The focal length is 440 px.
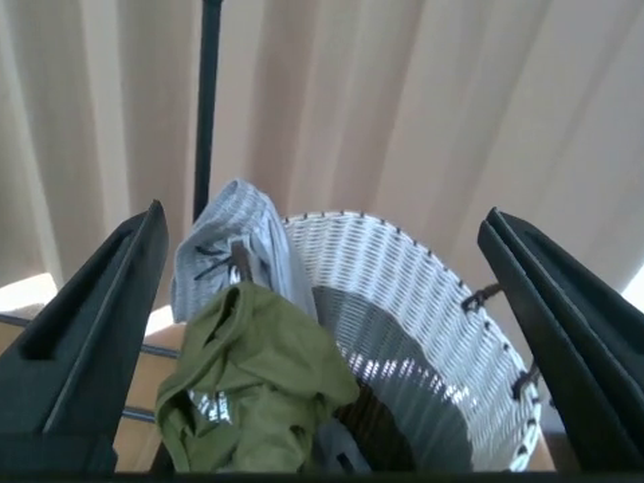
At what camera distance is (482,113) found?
0.74 meters

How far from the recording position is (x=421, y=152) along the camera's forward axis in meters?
0.79

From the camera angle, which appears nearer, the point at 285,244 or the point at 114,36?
the point at 285,244

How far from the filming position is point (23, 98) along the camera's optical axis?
0.72 meters

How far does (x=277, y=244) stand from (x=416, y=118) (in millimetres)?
399

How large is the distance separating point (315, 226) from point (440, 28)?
0.35 m

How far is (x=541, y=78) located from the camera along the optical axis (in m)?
0.71

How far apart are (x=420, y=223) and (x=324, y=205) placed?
7.60 inches

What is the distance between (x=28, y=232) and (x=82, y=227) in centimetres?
13.7

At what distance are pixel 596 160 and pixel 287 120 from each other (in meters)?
0.55

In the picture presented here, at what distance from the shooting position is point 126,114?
0.76 metres

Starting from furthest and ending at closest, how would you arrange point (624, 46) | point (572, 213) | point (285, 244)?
point (572, 213)
point (624, 46)
point (285, 244)

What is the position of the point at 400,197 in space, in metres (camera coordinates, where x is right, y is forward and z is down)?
(0.147, 0.839, -0.082)

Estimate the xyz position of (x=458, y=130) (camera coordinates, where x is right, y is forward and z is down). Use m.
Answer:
(0.231, 0.761, -0.189)

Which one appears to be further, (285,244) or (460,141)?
(460,141)

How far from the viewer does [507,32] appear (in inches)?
26.40

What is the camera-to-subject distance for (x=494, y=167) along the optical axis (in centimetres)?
80.0

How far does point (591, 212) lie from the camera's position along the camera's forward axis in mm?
846

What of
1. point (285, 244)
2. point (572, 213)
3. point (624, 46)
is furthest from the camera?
point (572, 213)

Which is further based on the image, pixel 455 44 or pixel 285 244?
pixel 455 44

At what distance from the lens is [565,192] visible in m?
0.83

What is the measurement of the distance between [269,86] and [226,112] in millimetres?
90

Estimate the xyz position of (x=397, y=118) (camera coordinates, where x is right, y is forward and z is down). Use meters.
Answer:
(0.127, 0.750, -0.208)
